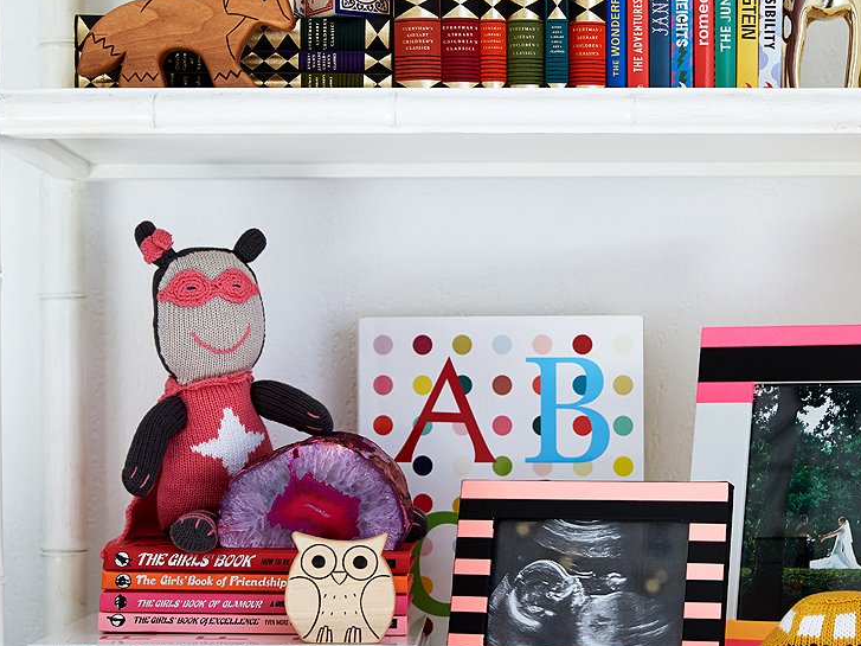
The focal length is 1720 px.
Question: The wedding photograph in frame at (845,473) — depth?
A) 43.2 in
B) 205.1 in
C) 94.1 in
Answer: A) 43.2 in

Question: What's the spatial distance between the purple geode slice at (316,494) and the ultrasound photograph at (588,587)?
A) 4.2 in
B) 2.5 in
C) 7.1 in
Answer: C) 7.1 in

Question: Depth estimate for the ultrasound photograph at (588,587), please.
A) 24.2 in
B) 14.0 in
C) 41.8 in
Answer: C) 41.8 in

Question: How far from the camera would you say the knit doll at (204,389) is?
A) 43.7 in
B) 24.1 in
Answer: A) 43.7 in

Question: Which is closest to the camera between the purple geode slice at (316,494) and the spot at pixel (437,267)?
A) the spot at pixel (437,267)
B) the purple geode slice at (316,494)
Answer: B) the purple geode slice at (316,494)

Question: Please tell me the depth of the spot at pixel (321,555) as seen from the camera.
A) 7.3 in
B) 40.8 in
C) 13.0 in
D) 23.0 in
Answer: B) 40.8 in

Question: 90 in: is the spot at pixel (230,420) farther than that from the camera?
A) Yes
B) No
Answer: B) No

